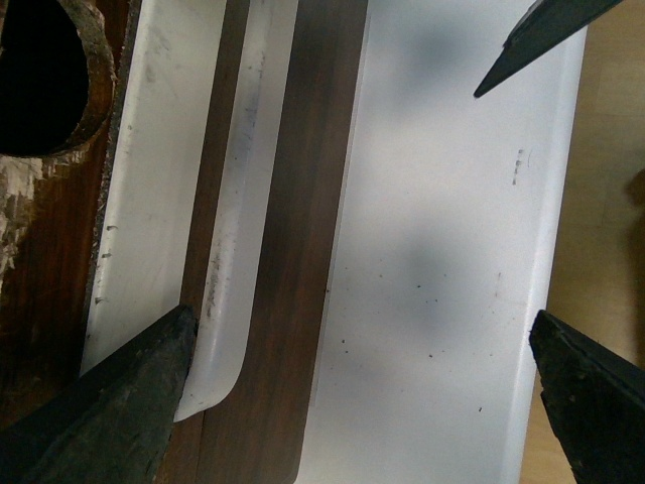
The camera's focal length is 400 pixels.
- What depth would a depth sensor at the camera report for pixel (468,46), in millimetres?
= 246
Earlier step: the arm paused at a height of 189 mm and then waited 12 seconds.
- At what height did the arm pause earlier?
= 189 mm
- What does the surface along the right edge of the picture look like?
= Light tan, like a wooden floor
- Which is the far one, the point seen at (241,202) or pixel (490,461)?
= pixel (490,461)
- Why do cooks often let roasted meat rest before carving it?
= Resting helps the meat hold on to its juices when it is cut.
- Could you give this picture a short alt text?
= Dark gripper fingers over white panels and dark wood
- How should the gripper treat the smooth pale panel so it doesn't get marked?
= Gently, without scraping it
